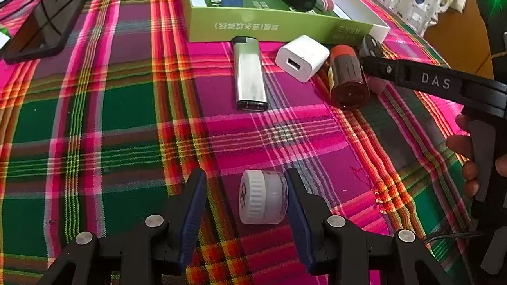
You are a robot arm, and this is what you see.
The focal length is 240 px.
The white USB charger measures 3.4 cm across.
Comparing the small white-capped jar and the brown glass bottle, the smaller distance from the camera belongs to the small white-capped jar.
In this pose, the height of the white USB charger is 2.1 cm.
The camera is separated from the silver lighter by 16.2 cm.
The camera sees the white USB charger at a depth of 18.3 cm.
